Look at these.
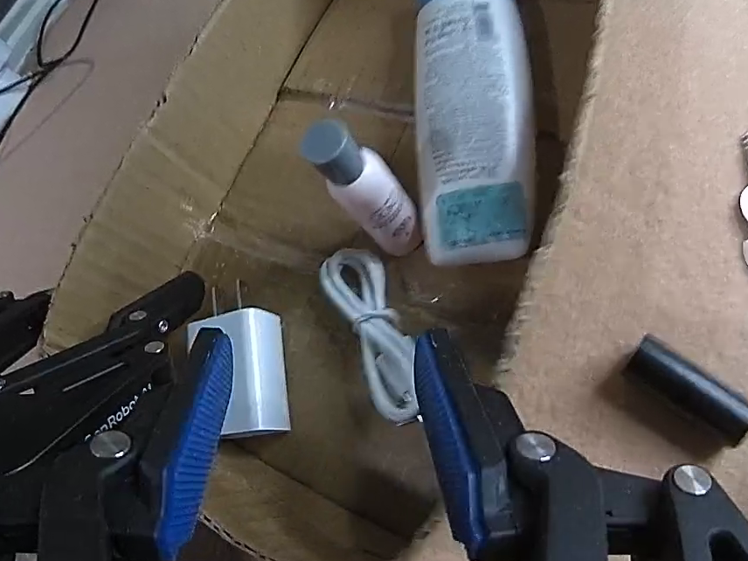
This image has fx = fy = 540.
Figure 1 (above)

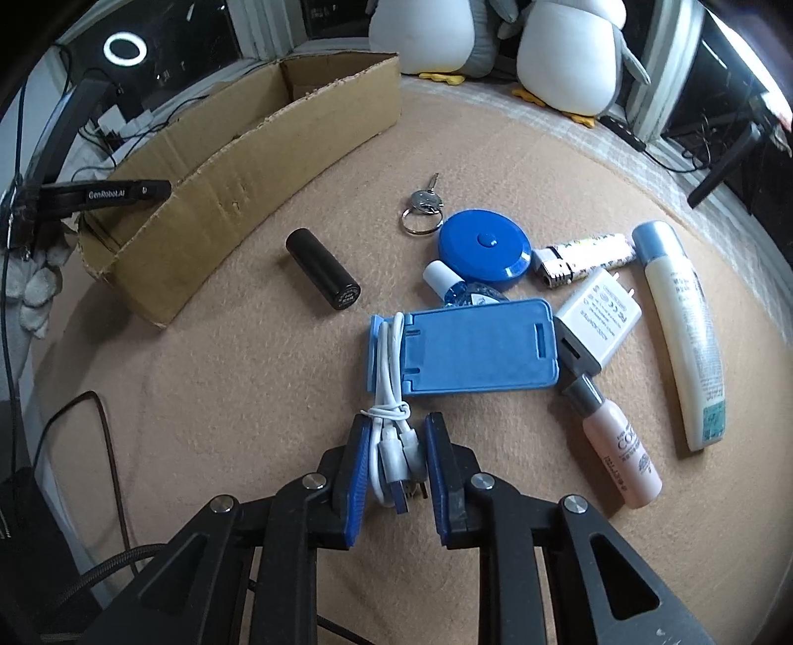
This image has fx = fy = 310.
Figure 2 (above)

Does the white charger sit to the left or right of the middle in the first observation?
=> left
